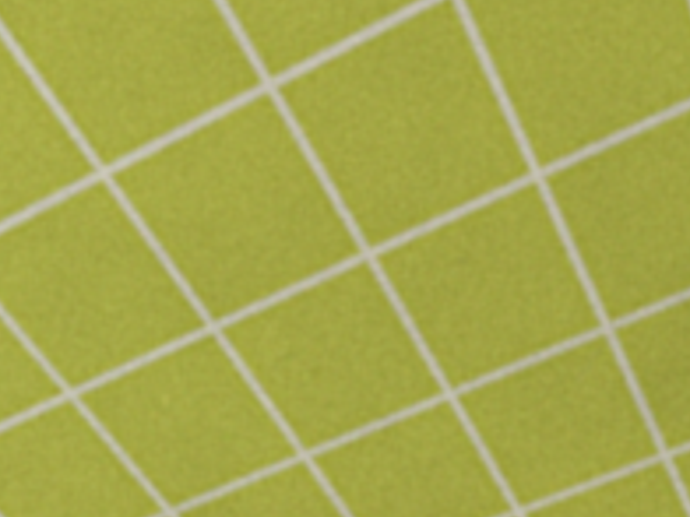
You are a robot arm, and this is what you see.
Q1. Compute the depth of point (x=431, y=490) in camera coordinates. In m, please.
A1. Maybe 0.175 m.

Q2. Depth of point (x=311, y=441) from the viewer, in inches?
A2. Estimated at 6.8 in.

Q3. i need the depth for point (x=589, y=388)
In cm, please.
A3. It's 16.2 cm away.

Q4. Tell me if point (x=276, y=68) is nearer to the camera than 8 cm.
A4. No

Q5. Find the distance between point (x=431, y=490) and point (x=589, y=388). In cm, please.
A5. 3.7 cm or so.

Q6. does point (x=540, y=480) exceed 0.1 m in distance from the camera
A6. Yes

